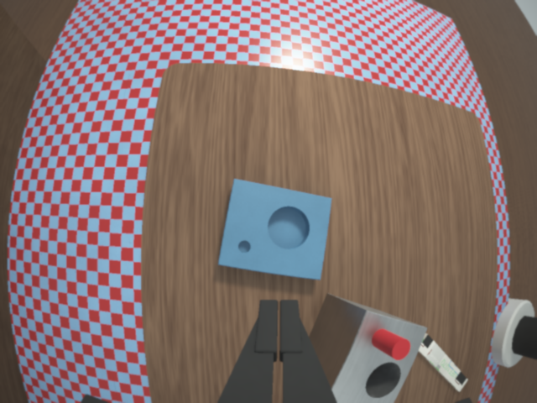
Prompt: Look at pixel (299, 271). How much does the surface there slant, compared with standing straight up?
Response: ~90 degrees

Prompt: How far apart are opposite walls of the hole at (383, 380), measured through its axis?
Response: ~2.6 cm

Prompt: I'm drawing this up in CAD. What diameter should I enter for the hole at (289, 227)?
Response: ~3.0 cm

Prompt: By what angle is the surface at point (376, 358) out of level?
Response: ~0 degrees

